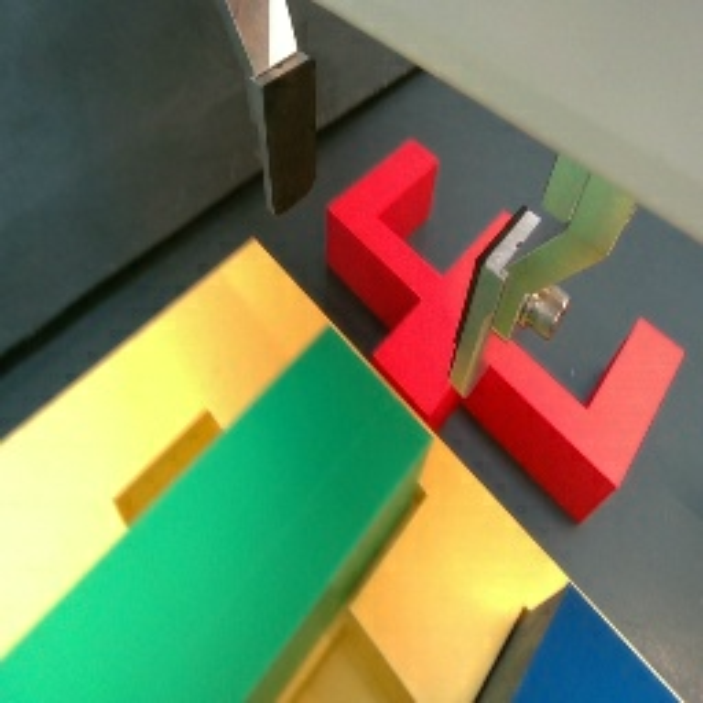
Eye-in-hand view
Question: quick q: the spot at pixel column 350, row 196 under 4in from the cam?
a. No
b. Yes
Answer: a. No

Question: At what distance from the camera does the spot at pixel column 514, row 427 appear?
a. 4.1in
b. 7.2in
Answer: b. 7.2in

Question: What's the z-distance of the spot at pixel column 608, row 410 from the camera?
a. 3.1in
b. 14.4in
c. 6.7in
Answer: c. 6.7in

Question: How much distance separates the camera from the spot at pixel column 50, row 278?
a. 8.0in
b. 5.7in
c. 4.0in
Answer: a. 8.0in

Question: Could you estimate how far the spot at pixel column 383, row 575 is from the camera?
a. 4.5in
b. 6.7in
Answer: a. 4.5in

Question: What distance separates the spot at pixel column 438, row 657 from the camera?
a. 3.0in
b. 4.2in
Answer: b. 4.2in

